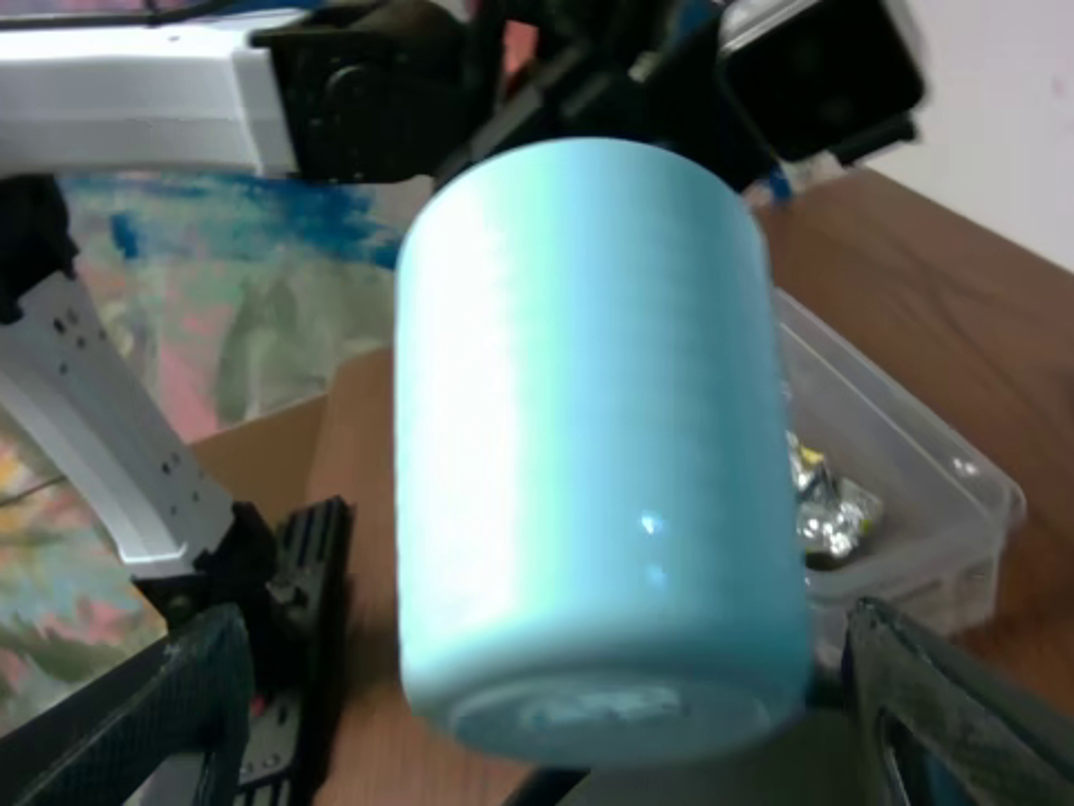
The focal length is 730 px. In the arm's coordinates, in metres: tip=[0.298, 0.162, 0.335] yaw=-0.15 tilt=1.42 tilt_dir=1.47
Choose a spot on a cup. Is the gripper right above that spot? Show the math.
Cup: at (600, 404)
Where the gripper would land: (546, 665)
Gap right in the picture: about 0.016 m
Gap up in the picture: about 0.022 m
Picture right, in the arm's axes = (cos(yaw), sin(yaw)) = (cos(-0.15), sin(-0.15)) = (0.989, -0.149)
Picture up, in the arm's axes = (-sin(yaw), cos(yaw)) = (0.149, 0.989)
Move = gap right * picture right + gap up * picture up = 0.016 * (0.989, -0.149) + 0.022 * (0.149, 0.989) = (0.019, 0.019) m
New position = tip + move = (0.298, 0.162) + (0.019, 0.019) = (0.317, 0.181) m
Length of the move = sqrt(0.019^2 + 0.019^2) = 0.027 m
Lined up (within 0.02 m)? 0.027 >= 0.02, so no
